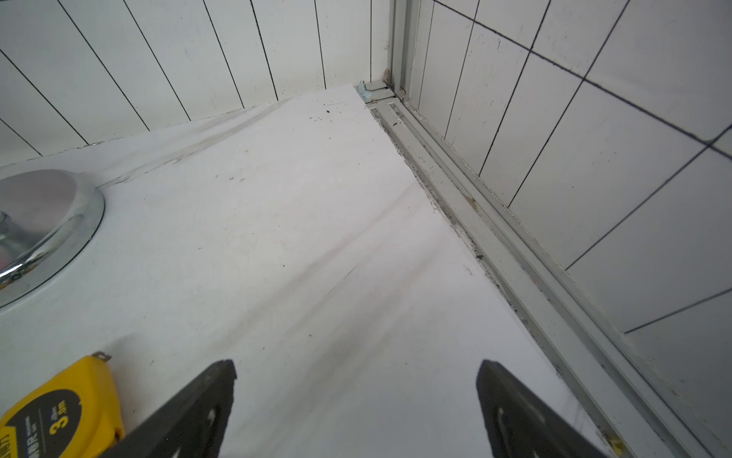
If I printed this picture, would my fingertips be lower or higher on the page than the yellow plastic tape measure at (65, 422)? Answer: higher
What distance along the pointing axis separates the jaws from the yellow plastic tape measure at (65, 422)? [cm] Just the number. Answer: 1.5
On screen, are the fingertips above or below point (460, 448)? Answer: above
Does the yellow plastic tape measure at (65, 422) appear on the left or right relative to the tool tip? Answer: left
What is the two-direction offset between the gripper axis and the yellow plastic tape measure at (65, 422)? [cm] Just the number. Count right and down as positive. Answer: [-15.7, 6.0]
